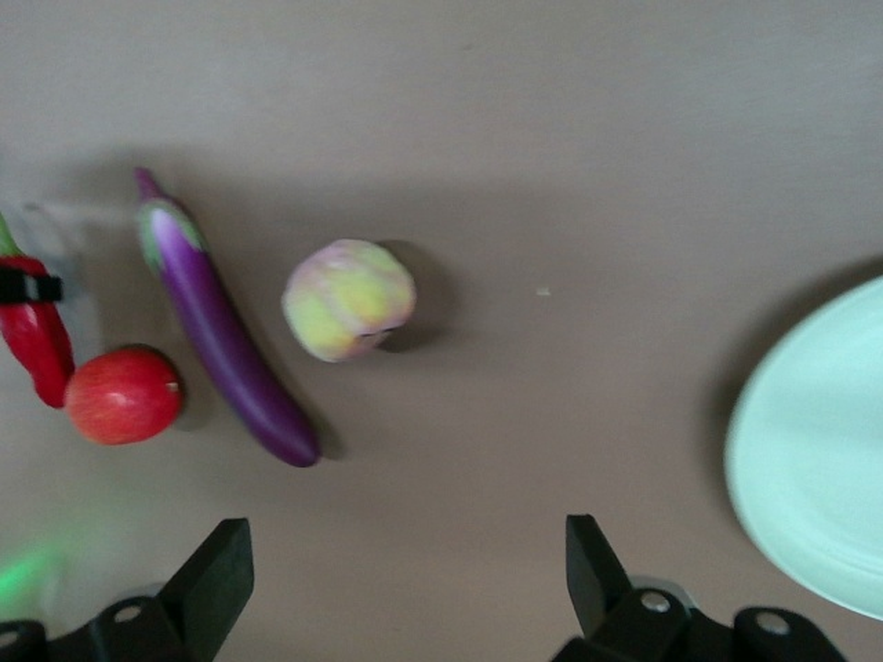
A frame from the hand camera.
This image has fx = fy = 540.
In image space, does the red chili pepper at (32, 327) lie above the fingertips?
Yes.

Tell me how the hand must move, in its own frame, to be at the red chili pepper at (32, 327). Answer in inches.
left 12.0 / up 1.4 / forward 9.9

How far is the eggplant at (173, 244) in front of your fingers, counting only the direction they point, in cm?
21.3

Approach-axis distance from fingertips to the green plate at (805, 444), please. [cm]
14.4

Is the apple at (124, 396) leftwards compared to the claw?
Yes.

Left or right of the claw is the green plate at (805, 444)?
right

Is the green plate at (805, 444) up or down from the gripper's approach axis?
down

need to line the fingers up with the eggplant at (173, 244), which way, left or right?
left

